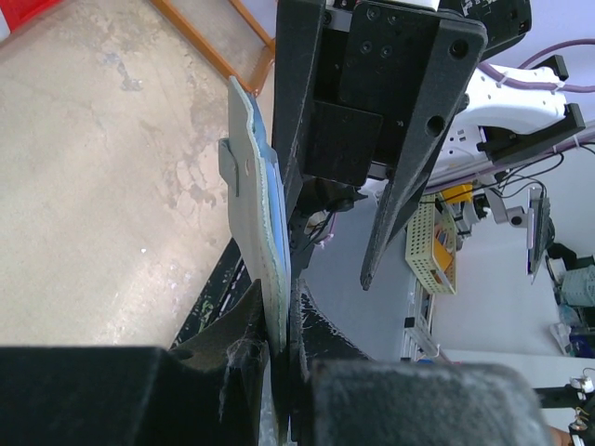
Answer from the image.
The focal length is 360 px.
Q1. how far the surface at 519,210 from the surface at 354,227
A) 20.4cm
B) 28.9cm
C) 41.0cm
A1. C

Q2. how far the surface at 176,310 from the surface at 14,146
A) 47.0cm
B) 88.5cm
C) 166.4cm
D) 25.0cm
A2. D

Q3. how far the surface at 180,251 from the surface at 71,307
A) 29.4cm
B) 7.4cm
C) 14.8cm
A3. C

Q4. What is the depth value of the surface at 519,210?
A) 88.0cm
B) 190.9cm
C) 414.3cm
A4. A

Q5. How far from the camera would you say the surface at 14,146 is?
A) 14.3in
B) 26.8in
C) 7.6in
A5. A

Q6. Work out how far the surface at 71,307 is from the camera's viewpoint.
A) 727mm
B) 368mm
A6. B

